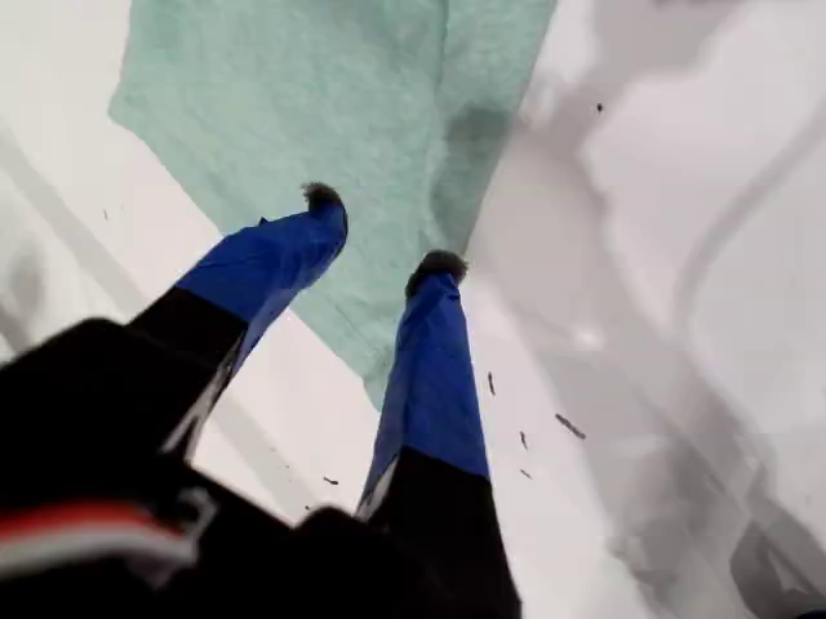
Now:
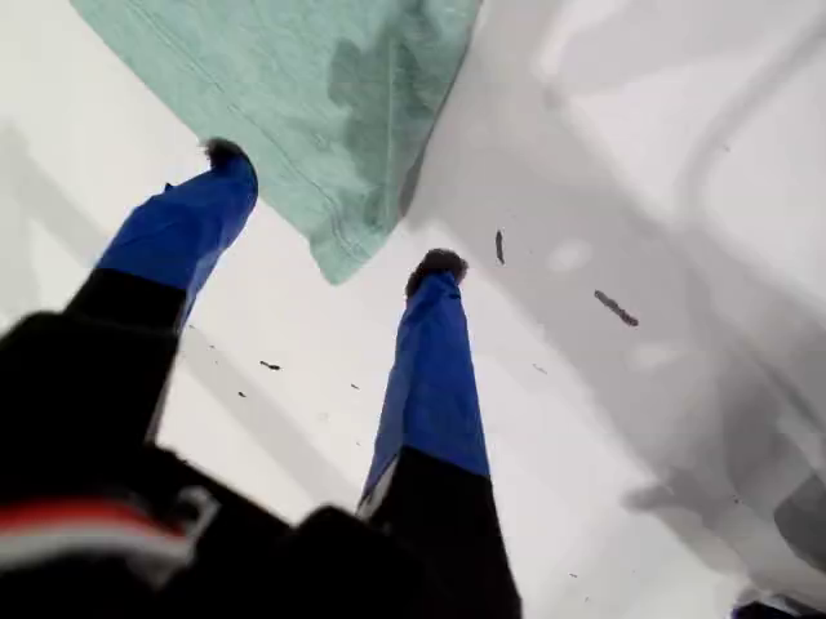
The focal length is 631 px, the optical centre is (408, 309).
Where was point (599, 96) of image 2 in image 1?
[548, 294]
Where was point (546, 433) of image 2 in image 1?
[533, 526]
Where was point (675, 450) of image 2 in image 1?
[621, 533]
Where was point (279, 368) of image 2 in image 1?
[337, 483]
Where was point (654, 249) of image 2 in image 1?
[590, 385]
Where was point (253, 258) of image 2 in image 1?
[327, 396]
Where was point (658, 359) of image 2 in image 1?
[601, 462]
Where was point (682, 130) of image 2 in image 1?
[596, 314]
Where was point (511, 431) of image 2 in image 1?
[508, 525]
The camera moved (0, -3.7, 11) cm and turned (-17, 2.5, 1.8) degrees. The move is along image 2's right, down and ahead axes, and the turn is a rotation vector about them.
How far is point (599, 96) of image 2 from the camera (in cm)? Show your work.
Match in image 1: (548, 294)
Lens distortion: small
With the camera's turn undone = (548, 294) rotated by (17, -2.5, -1.8) degrees = (522, 96)
Parallax in x = 522 − 599 = -77 px
Pixels from centre = 522 − 408 = 114 px
Depth = (focal length × move right − pixels from centre × move ahead) / parallax = (631 × 0 − 114 × 11) / (-77) = (0 − 1254) / (-77) = -1254 / (-77) = 16.3 cm
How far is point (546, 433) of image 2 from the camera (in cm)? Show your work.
Match in image 1: (533, 526)
Lens distortion: small
With the camera's turn undone = (533, 526) rotated by (17, -2.5, -1.8) degrees = (502, 327)
Parallax in y = 327 − 433 = -106 px
Pixels from centre = 327 − 309 = 18 px
Depth = (focal length × move down − pixels from centre × move ahead) / parallax = (631 × (-3.7) − 18 × 11) / (-106) = (-2334.7 − 198) / (-106) = -2532.7 / (-106) = 23.9 cm
